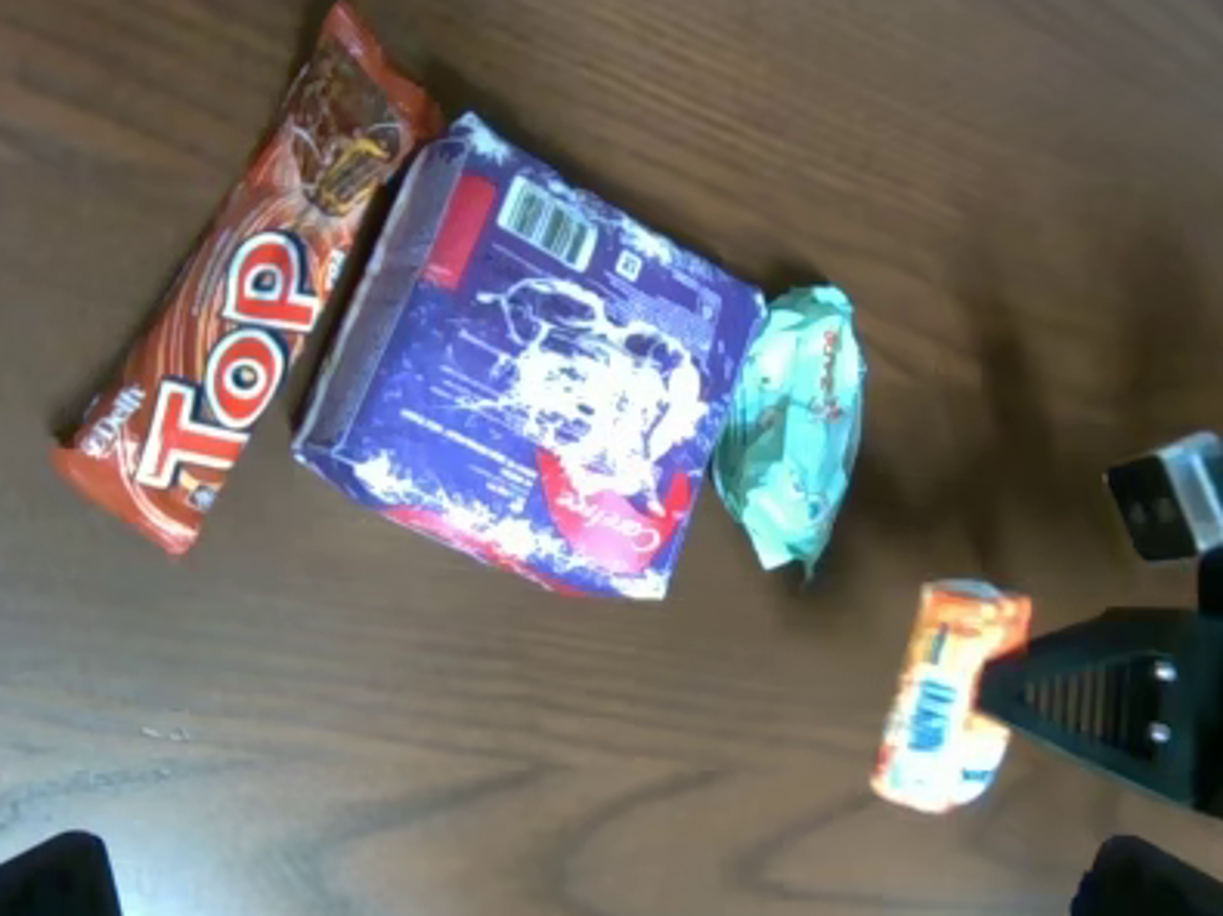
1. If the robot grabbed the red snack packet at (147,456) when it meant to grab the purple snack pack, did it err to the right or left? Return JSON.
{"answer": "left"}
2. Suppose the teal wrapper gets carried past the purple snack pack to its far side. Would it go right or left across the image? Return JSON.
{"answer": "left"}
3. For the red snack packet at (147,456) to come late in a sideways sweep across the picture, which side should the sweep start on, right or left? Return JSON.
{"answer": "right"}
